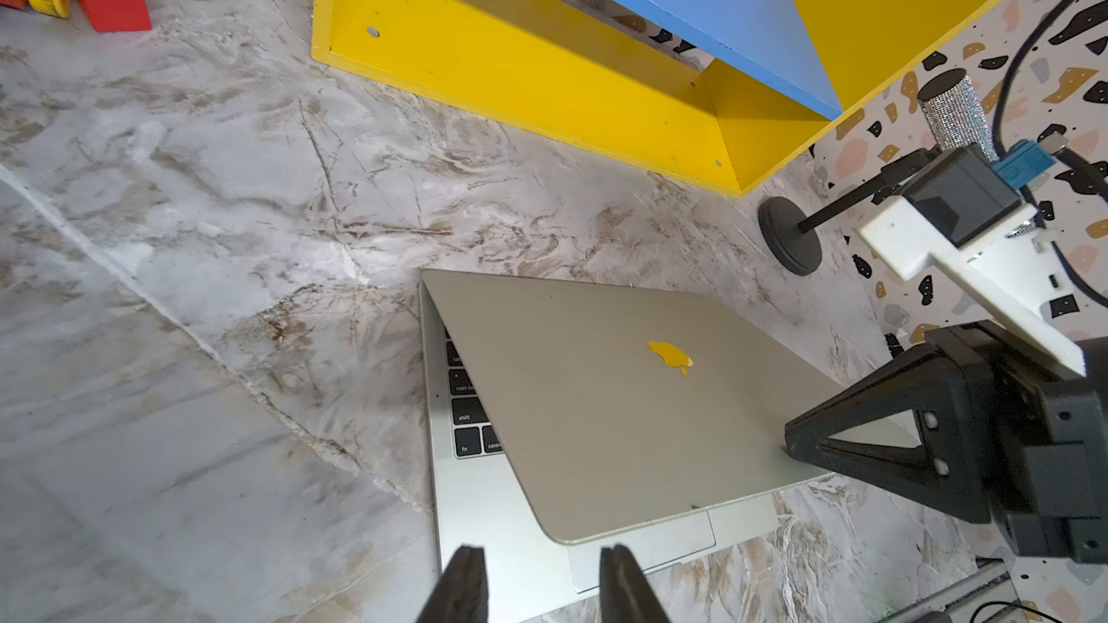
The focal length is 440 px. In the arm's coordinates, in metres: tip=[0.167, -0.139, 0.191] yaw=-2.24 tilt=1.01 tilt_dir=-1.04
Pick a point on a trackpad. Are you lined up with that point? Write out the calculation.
Trackpad: pixel (661, 541)
Going straight down, the gripper lands at: (381, 554)
Error right in the picture ≈ 0.202 m
Error up in the picture ≈ 0.006 m
Picture right, in the arm's axes = (cos(yaw), sin(yaw)) = (cos(-2.24), sin(-2.24)) = (-0.620, -0.784)
Picture up, in the arm's axes = (-sin(yaw), cos(yaw)) = (0.784, -0.620)
Move = error right · picture right + error up · picture up = 0.202 · (-0.620, -0.784) + 0.006 · (0.784, -0.620) = (-0.121, -0.162) m
Target = tip + move = (0.167, -0.139) + (-0.121, -0.162) = (0.046, -0.301) m
Length of the move = √((-0.121)² + (-0.162)²) = 0.202 m
Lined up (within 0.02 m)? 0.202 ≥ 0.02, so no
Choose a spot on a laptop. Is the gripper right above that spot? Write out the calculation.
Laptop: pixel (614, 401)
Going straight down, the gripper lands at: (381, 554)
Error right in the picture ≈ 0.079 m
Error up in the picture ≈ 0.064 m
Picture right, in the arm's axes = (cos(yaw), sin(yaw)) = (cos(-2.24), sin(-2.24)) = (-0.620, -0.784)
Picture up, in the arm's axes = (-sin(yaw), cos(yaw)) = (0.784, -0.620)
Move = error right · picture right + error up · picture up = 0.079 · (-0.620, -0.784) + 0.064 · (0.784, -0.620) = (0.001, -0.102) m
Target = tip + move = (0.167, -0.139) + (0.001, -0.102) = (0.168, -0.241) m
Length of the move = √(0.001² + (-0.102)²) = 0.102 m
Lined up (within 0.02 m)? 0.102 ≥ 0.02, so no
